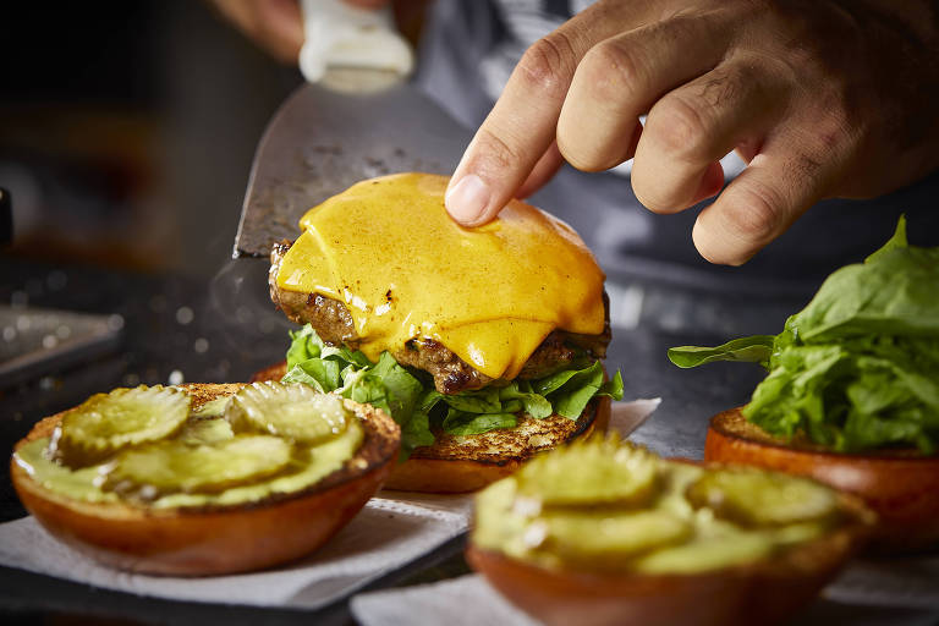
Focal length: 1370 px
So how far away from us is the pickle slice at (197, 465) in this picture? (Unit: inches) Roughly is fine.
about 14 inches
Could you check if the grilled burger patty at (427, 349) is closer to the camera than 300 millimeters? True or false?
false
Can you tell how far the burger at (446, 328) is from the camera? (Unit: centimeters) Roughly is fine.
about 42 centimeters
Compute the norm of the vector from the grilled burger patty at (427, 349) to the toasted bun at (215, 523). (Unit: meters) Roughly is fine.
about 0.11 meters
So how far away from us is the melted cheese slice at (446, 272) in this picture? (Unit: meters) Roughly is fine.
about 0.43 meters
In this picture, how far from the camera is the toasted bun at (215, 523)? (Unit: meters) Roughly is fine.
about 0.35 meters
